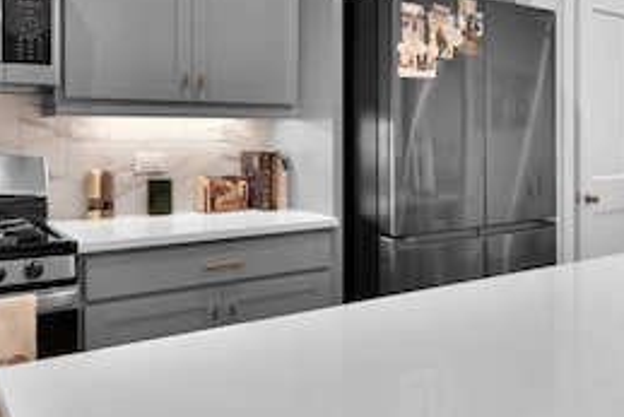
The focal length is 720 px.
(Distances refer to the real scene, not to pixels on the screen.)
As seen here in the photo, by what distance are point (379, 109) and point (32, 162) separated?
125 cm

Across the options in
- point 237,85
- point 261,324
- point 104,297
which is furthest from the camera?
point 237,85

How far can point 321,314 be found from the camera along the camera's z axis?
1.38 m

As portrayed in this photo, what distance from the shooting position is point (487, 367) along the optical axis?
3.29ft

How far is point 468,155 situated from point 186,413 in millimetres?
2096

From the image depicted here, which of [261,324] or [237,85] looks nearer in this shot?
[261,324]

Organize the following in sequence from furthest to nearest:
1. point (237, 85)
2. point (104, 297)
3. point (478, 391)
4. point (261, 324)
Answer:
point (237, 85) → point (104, 297) → point (261, 324) → point (478, 391)

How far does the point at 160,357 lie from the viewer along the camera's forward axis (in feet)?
3.80

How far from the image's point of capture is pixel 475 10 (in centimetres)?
278

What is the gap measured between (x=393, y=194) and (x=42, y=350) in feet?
4.02

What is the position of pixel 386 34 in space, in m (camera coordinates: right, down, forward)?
(0.29, -0.66, 2.64)

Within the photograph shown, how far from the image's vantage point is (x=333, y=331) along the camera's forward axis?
1263 mm

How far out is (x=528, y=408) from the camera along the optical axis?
834 mm

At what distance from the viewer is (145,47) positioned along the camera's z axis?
2740 millimetres

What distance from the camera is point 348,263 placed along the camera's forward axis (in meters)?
2.95

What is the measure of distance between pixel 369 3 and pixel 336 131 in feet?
1.71

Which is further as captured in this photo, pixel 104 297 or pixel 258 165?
pixel 258 165

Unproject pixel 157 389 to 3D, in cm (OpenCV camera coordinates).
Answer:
(-19, 23, 101)

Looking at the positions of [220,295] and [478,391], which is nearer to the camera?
[478,391]

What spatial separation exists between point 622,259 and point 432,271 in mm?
990

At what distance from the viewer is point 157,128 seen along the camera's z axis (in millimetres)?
3121

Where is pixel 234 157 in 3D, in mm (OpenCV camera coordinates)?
(-317, -235, 3289)

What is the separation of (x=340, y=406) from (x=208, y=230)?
170 centimetres
